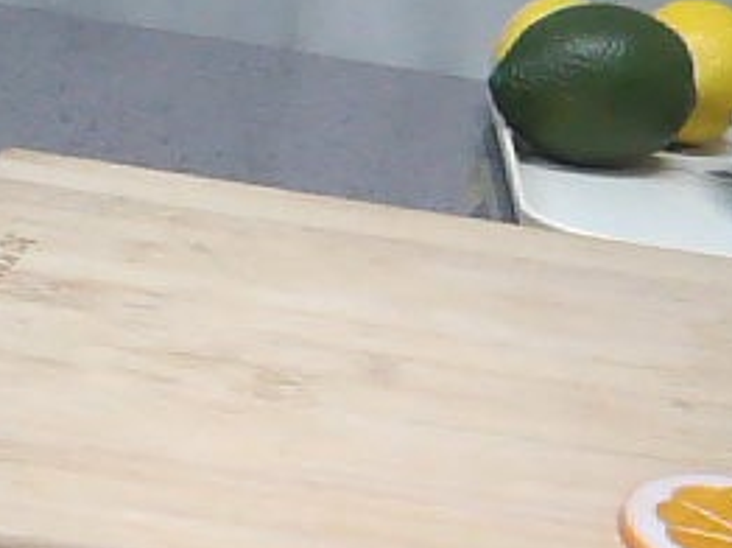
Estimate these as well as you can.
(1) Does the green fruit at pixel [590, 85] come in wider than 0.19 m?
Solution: no
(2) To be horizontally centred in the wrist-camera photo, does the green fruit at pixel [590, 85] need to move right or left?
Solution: left
